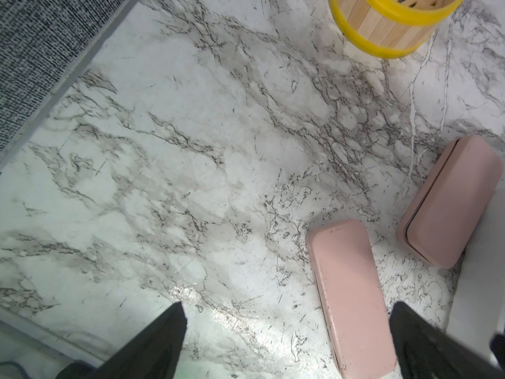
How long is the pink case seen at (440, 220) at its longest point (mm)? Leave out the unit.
165
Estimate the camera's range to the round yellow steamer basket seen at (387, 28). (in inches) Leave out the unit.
9.8
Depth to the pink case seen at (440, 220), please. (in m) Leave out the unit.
0.249
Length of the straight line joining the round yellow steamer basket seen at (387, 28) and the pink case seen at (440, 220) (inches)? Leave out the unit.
8.7
